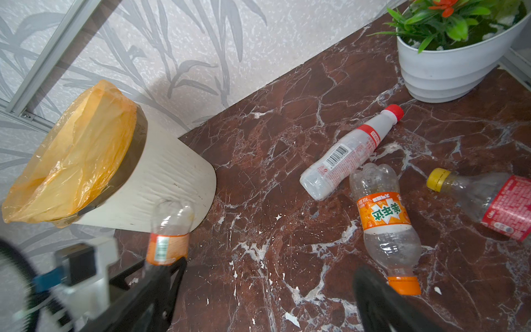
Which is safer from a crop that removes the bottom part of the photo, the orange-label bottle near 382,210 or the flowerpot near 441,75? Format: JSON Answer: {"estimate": "the flowerpot"}
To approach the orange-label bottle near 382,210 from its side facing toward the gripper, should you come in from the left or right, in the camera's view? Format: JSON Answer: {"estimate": "left"}
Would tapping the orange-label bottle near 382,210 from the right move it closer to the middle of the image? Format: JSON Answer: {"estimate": "yes"}
